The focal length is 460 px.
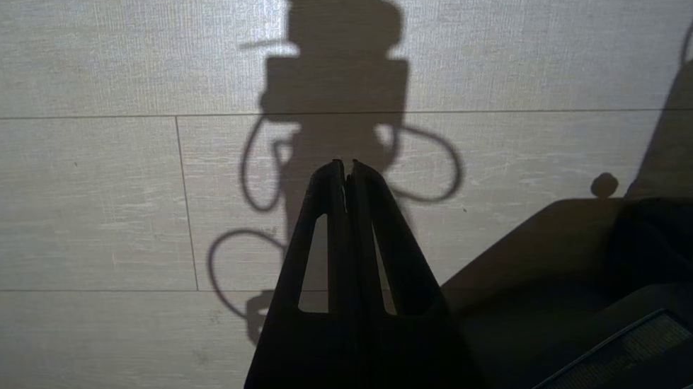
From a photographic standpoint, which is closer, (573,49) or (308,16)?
(308,16)

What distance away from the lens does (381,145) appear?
44.7 cm

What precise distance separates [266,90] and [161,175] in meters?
0.136

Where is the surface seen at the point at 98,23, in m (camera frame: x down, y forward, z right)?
(-0.152, 0.386, -0.220)

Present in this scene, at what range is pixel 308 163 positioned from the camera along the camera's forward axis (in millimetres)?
448

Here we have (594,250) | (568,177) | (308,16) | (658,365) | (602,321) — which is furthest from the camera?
(594,250)

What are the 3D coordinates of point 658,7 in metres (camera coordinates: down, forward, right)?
(-0.162, 0.419, 0.267)

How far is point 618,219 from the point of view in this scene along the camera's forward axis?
49.5 cm

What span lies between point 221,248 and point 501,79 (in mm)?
321

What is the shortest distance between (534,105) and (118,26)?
386 mm

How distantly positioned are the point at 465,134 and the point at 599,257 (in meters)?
0.208

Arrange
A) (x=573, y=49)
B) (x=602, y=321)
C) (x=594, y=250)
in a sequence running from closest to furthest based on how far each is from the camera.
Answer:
1. (x=602, y=321)
2. (x=573, y=49)
3. (x=594, y=250)

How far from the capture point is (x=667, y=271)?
400 millimetres

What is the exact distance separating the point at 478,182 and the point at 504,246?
8.1 centimetres

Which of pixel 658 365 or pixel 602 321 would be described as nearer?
pixel 658 365

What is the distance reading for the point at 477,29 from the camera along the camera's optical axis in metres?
0.414

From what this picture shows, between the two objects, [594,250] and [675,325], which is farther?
[594,250]

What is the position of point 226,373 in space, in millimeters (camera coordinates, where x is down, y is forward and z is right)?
(215, 541, -146)

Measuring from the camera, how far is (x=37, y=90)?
40.2 cm

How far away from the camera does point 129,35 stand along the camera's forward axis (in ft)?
1.284

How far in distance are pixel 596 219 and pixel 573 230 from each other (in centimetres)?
2.5

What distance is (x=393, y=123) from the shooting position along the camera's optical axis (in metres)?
0.440

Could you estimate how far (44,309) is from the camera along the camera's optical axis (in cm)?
49.3
